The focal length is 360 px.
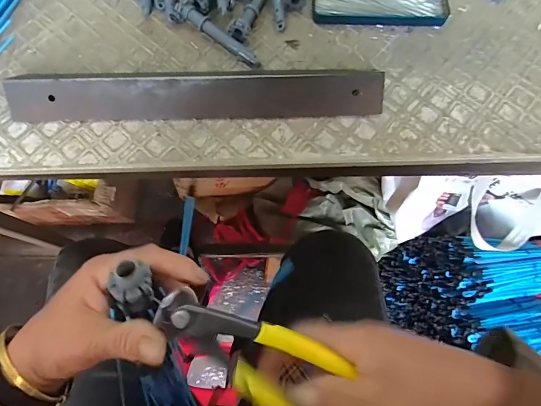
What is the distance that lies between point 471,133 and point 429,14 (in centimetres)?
12.5

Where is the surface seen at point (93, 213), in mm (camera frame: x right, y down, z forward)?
(-437, 25, 865)

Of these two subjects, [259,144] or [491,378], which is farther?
[259,144]

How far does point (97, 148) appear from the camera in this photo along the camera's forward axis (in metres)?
0.294

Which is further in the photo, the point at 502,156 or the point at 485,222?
the point at 485,222

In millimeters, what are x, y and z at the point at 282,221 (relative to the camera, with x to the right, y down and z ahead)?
(31, 46, 970)

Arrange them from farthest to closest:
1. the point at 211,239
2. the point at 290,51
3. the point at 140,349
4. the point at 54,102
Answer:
the point at 211,239
the point at 290,51
the point at 54,102
the point at 140,349

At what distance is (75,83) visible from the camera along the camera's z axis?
28.3 cm

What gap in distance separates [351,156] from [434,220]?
0.526 meters

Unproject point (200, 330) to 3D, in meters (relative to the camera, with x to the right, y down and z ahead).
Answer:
(-0.043, 0.076, 0.221)

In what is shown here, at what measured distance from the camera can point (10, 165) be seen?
0.287 meters

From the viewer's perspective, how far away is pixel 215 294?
999 mm

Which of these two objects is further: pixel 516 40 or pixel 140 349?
pixel 516 40

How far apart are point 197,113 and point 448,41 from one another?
24.7 cm

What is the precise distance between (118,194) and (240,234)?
1.127 ft

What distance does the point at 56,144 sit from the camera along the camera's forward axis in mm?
294

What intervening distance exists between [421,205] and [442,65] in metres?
0.450

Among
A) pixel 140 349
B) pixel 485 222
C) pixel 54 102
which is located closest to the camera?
pixel 140 349

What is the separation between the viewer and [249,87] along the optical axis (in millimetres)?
297

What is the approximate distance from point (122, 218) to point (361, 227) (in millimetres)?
633

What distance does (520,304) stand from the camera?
26.91 inches

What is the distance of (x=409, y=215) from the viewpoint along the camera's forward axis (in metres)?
0.766

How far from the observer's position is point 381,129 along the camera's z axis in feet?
1.030
